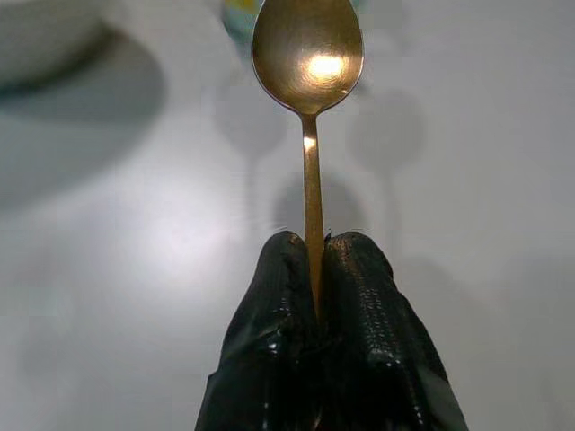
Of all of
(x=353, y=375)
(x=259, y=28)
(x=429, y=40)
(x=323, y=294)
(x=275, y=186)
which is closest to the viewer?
(x=353, y=375)

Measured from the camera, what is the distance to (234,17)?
0.707 feet

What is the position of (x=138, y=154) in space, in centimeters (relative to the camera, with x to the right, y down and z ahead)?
(-7.0, -2.7, 17.0)

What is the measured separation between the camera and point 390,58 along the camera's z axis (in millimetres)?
233

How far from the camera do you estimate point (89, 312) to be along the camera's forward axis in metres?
0.13

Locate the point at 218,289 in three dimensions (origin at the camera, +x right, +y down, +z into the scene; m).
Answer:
(-0.027, 0.030, 0.140)

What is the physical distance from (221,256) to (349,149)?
0.284ft

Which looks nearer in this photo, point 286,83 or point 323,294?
point 323,294

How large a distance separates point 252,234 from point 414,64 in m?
0.16

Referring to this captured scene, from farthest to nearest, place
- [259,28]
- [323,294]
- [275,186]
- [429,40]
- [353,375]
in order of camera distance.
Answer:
[429,40] > [275,186] > [259,28] > [323,294] > [353,375]

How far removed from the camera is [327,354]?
70 millimetres

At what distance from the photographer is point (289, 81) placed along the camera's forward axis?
4.97 inches

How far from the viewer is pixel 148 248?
0.15 meters

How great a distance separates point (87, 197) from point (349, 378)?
13.9cm

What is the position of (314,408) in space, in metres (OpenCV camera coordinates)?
(0.005, 0.036, 0.067)

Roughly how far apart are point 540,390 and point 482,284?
0.135ft

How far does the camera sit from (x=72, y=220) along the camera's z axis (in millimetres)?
148

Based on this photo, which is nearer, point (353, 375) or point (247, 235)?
point (353, 375)

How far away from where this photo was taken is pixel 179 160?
17.1 centimetres

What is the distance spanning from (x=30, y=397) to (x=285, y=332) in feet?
0.34

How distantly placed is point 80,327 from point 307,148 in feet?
0.33

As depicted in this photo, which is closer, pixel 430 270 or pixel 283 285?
pixel 283 285

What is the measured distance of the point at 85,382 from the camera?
0.12m
